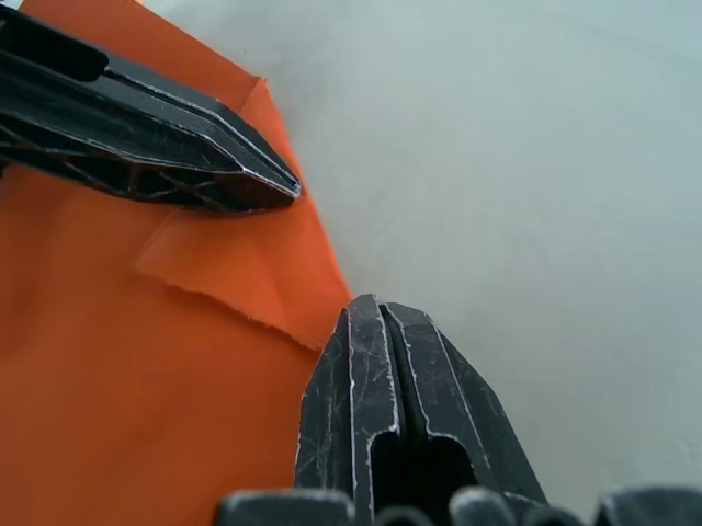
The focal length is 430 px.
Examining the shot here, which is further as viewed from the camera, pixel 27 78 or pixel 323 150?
pixel 323 150

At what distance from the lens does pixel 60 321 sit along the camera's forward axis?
11.4 centimetres

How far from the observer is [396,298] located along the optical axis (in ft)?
0.34

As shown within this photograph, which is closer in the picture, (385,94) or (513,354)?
(513,354)

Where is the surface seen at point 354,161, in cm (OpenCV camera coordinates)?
(0.1, -2.9, 12.5)

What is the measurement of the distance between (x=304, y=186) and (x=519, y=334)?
0.227 feet

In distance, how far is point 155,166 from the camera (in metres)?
0.10

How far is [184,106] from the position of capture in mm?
101

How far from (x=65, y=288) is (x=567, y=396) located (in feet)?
0.42

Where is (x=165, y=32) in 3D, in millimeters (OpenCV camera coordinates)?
(-61, -74, 138)

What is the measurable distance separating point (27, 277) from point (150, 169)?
5.5 cm

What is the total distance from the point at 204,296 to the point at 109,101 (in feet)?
0.16

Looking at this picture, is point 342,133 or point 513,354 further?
point 342,133

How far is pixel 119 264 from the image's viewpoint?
0.12 m

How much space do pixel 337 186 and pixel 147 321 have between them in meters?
0.06

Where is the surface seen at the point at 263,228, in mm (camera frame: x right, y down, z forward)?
(-24, -9, 117)

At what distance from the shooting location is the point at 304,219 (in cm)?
11.8

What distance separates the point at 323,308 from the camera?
0.10 meters

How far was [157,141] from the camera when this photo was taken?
97 mm

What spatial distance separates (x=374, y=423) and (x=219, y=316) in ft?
0.21

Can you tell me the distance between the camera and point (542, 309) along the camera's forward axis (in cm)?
9.5
